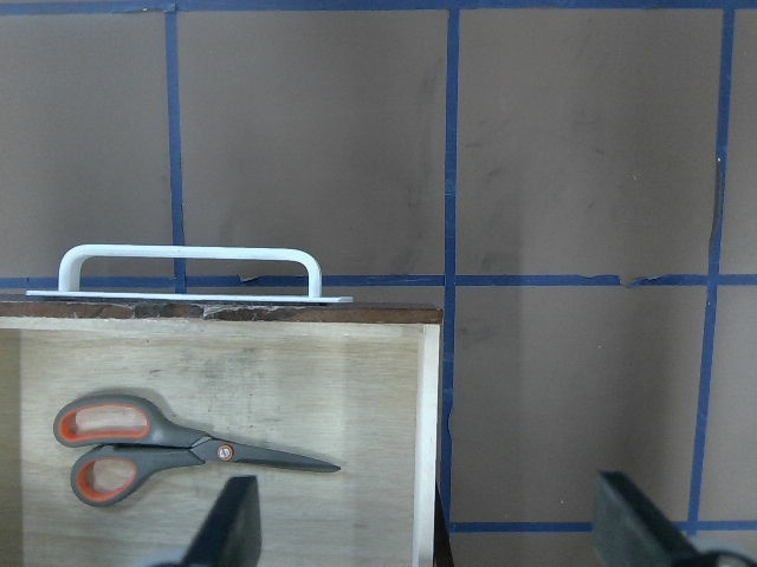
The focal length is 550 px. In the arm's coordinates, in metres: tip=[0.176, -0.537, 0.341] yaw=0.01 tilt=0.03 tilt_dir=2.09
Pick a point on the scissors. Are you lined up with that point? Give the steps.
Scissors: pixel (140, 442)
Spot straight below the gripper: (404, 344)
Gap right in the picture ≈ -0.184 m
Gap up in the picture ≈ -0.062 m
Picture right, in the arm's axes = (cos(yaw), sin(yaw)) = (cos(0.01), sin(0.01)) = (1.000, 0.010)
Picture up, in the arm's axes = (-sin(yaw), cos(yaw)) = (-0.010, 1.000)
Move = gap right × picture right + gap up × picture up = -0.184 × (1.000, 0.010) + (-0.062) × (-0.010, 1.000) = (-0.183, -0.064) m
Target = tip + move = (0.176, -0.537) + (-0.183, -0.064) = (-0.007, -0.601) m
Length of the move = √((-0.183)² + (-0.064)²) = 0.194 m
Lined up (within 0.02 m)? 0.194 ≥ 0.02, so no
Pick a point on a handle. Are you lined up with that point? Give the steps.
Handle: pixel (107, 418)
Spot straight below the gripper: (404, 344)
Gap right in the picture ≈ -0.208 m
Gap up in the picture ≈ -0.047 m
Picture right, in the arm's axes = (cos(yaw), sin(yaw)) = (cos(0.01), sin(0.01)) = (1.000, 0.010)
Picture up, in the arm's axes = (-sin(yaw), cos(yaw)) = (-0.010, 1.000)
Move = gap right × picture right + gap up × picture up = -0.208 × (1.000, 0.010) + (-0.047) × (-0.010, 1.000) = (-0.208, -0.049) m
Target = tip + move = (0.176, -0.537) + (-0.208, -0.049) = (-0.032, -0.586) m
Length of the move = √((-0.208)² + (-0.049)²) = 0.214 m
Lined up (within 0.02 m)? 0.214 ≥ 0.02, so no
